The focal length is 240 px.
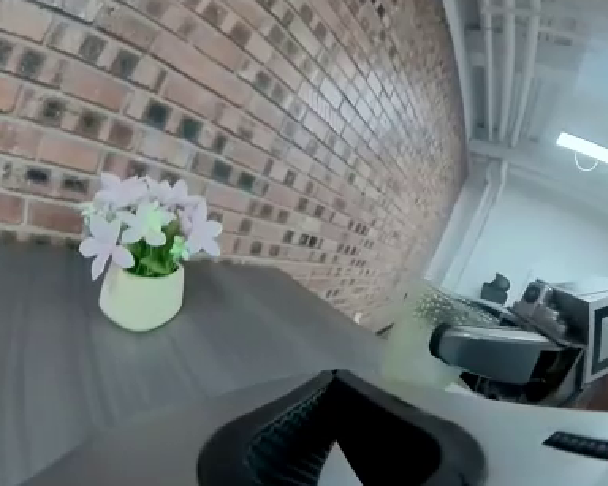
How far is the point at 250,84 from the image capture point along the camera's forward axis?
0.52 m

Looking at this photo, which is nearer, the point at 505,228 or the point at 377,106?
the point at 377,106

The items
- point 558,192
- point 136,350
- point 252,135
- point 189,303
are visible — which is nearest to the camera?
point 136,350

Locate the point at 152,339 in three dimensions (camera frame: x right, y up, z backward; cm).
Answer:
(-21.1, -13.0, -29.5)

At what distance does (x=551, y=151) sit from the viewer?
5.556 feet

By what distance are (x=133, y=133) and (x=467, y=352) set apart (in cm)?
58.7

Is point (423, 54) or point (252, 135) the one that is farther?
point (423, 54)

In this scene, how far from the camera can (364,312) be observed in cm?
176.3

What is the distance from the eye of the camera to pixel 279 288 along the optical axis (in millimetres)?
661

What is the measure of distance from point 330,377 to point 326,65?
80.7cm

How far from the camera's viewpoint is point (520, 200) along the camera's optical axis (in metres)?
2.31

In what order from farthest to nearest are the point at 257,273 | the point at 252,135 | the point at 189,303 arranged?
the point at 257,273, the point at 252,135, the point at 189,303

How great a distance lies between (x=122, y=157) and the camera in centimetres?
40.6

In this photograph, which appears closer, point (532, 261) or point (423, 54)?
point (423, 54)

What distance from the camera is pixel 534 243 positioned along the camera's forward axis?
219.0 centimetres

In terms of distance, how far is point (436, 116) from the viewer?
133.2 cm

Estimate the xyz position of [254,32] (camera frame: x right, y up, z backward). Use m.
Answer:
(-0.131, 0.489, -0.456)

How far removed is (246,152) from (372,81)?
597 millimetres

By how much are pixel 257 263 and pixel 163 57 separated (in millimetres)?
599

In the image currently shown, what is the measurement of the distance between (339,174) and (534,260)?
3048 millimetres

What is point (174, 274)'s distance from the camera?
0.34 metres

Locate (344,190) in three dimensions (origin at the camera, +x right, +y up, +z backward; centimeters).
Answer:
(16.2, 21.5, -95.3)

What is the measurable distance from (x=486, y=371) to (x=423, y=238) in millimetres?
2367
